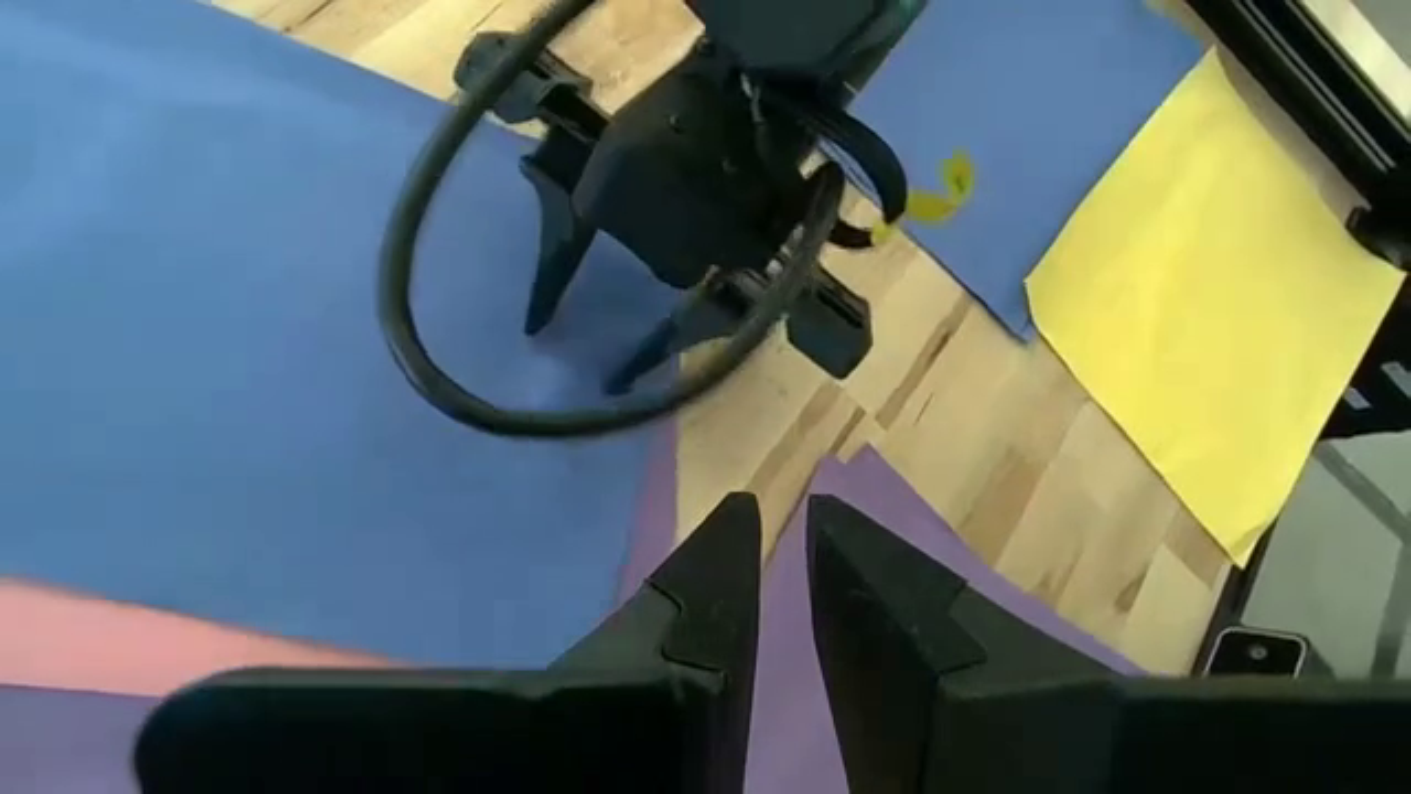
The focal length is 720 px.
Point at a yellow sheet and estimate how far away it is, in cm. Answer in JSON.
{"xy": [1213, 296], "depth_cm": 47.6}
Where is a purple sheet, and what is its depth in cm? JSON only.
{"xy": [796, 762], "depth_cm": 31.8}
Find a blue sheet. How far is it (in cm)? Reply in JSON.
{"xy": [243, 486], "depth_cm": 26.9}
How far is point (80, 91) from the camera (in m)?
0.277
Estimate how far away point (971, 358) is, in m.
0.397
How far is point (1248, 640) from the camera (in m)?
0.388
